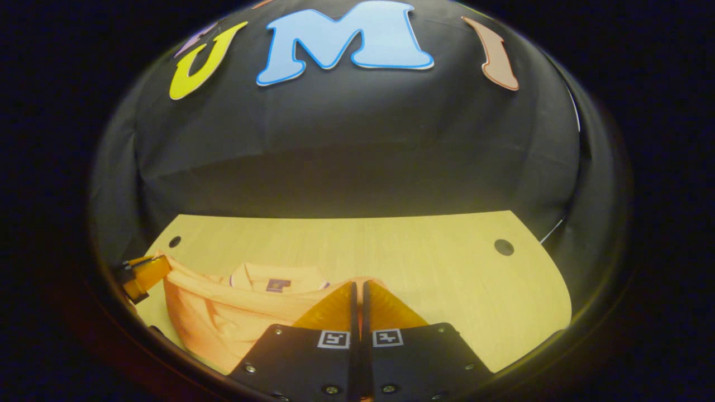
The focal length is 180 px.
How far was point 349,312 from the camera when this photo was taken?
89 mm

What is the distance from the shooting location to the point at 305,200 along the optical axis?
0.36 meters

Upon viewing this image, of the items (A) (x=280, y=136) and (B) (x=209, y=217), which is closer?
(A) (x=280, y=136)

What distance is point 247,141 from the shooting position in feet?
0.95

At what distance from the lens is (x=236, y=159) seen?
306 millimetres

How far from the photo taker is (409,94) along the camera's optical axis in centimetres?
24.1

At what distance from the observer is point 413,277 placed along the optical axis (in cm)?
23.8

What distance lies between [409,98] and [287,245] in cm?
37.4

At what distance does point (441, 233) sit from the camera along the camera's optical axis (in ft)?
1.08

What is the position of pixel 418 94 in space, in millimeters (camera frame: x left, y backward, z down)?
(-104, -239, -218)

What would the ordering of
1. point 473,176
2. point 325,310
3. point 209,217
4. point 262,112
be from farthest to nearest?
point 209,217, point 473,176, point 262,112, point 325,310

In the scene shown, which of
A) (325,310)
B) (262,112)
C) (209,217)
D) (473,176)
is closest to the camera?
(325,310)

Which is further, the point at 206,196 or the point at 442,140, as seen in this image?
the point at 206,196

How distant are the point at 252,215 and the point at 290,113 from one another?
0.936 feet

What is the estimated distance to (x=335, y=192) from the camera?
35.2 centimetres

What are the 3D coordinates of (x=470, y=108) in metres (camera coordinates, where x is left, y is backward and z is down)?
(-0.213, -0.241, -0.209)

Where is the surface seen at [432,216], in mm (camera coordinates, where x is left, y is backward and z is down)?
(-171, -386, 28)

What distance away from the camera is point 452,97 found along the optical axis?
0.23 m

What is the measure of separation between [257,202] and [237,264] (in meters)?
0.17

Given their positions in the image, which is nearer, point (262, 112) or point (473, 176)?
point (262, 112)

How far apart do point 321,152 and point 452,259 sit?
1.025 feet

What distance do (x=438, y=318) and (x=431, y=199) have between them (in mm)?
268

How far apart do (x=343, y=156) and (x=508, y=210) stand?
19.06 inches
